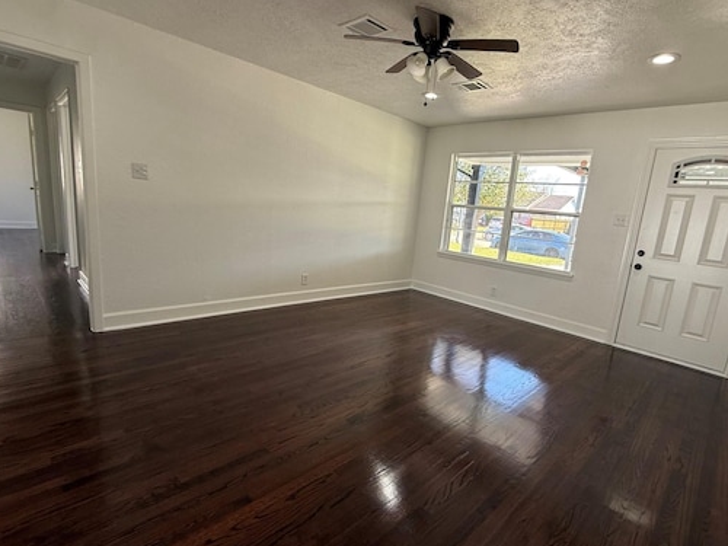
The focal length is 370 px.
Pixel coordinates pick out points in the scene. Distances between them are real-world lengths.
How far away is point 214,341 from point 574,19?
12.0 feet

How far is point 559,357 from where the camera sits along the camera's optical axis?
3.47m

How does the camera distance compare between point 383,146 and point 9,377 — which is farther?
point 383,146

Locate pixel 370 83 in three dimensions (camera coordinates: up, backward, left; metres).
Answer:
(2.02, -3.96, -0.10)

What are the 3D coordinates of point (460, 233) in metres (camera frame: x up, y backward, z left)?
(0.60, -5.55, -1.54)

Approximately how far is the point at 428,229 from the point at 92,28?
4363 mm

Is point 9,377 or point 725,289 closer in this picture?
point 9,377

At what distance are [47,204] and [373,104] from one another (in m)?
5.48

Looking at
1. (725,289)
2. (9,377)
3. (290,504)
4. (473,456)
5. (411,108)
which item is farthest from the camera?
(411,108)

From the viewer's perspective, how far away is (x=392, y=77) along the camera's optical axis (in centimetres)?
368

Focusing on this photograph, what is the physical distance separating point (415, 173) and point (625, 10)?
150 inches

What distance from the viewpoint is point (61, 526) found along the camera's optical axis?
154 cm

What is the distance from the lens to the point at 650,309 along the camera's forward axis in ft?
12.0

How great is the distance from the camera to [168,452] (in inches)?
77.9

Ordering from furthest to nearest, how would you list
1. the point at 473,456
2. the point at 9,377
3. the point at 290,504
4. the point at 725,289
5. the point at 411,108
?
the point at 411,108
the point at 725,289
the point at 9,377
the point at 473,456
the point at 290,504

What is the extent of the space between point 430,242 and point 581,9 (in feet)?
12.9

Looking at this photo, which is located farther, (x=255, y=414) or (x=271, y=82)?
(x=271, y=82)

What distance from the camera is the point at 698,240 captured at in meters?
3.32

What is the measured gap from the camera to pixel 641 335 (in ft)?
12.2

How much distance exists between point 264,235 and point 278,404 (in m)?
2.38

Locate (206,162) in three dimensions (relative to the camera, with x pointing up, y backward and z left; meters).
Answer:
(1.08, -3.80, 1.51)

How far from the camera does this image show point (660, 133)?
11.6ft

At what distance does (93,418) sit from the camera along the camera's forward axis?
223 cm
